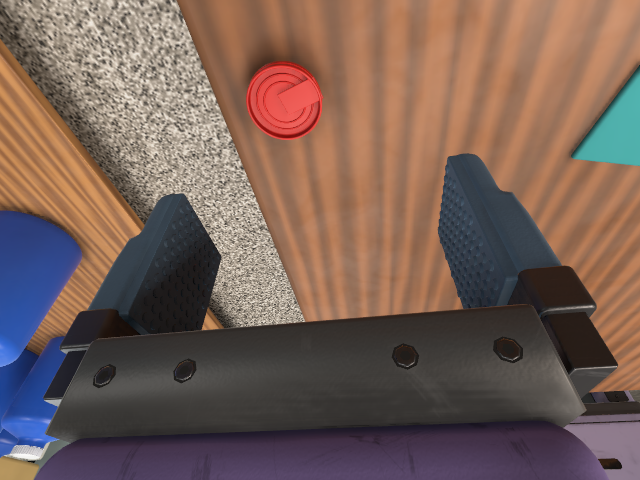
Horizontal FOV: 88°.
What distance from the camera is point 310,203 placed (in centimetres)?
27.5

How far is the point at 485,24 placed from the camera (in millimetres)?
181

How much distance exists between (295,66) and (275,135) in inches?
1.74

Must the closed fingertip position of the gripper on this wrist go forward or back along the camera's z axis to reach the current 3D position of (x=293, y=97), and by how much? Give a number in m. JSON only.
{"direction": "forward", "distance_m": 0.065}

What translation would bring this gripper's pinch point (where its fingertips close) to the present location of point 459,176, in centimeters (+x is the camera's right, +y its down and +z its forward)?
(4.4, -0.9, -2.8)

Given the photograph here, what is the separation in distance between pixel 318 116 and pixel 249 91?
0.141 ft

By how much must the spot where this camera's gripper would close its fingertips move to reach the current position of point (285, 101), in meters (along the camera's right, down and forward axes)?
(-0.020, -0.073, 0.067)

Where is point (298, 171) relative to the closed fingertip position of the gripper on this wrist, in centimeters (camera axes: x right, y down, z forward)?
(-1.6, -4.2, 12.1)

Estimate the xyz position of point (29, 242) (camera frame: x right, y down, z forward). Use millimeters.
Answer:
(-942, 8, 1069)

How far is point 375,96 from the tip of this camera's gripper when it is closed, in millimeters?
119

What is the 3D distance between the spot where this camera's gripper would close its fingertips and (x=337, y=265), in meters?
0.207

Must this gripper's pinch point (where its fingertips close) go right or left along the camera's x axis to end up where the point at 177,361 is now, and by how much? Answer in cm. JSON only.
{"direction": "left", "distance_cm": 2.8}

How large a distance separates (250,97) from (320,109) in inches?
1.68

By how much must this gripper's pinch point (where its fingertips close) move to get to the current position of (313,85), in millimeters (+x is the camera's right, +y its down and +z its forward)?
(-3, -78, 59)

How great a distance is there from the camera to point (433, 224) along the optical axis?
0.957ft

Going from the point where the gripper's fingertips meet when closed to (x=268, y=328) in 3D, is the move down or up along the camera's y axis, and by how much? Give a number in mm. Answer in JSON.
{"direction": "down", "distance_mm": 29}

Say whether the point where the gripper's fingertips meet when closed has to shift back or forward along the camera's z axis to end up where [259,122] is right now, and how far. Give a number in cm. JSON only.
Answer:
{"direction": "forward", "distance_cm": 7.9}

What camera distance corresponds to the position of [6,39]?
0.899m

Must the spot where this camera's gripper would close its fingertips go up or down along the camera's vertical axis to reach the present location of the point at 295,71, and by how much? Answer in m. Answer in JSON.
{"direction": "up", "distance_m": 0.085}

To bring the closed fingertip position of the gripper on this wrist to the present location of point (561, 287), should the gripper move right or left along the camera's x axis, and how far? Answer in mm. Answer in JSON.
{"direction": "right", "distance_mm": 52}
